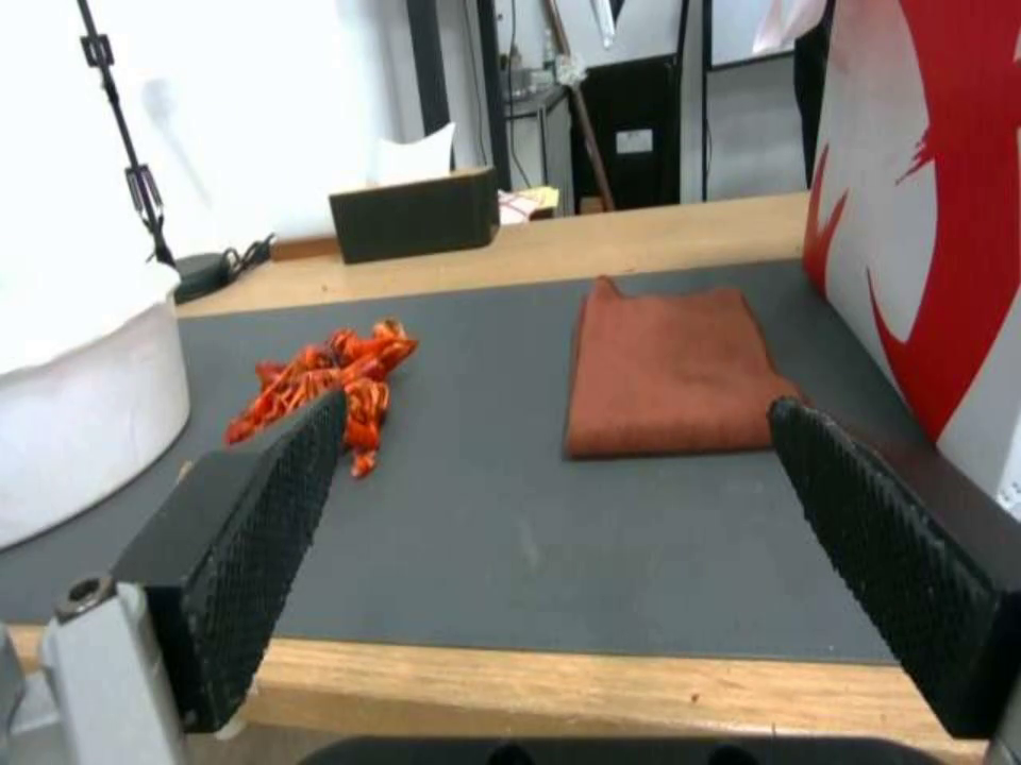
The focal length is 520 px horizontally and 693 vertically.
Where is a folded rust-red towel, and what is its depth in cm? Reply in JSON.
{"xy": [667, 369], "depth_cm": 36.4}
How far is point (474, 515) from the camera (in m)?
0.305
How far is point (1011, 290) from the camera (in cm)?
22.5
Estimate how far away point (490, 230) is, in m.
0.768
